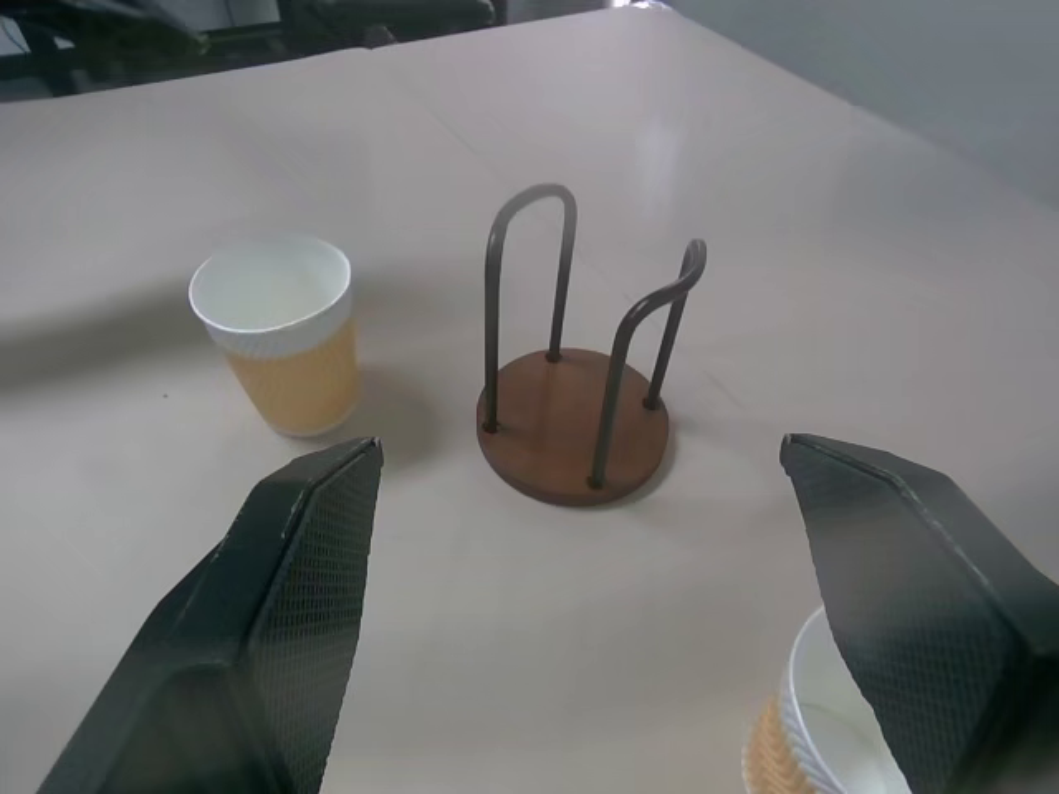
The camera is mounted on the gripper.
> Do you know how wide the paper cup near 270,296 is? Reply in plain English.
Side to side, the width of the paper cup near 270,296 is about 6.2 cm.
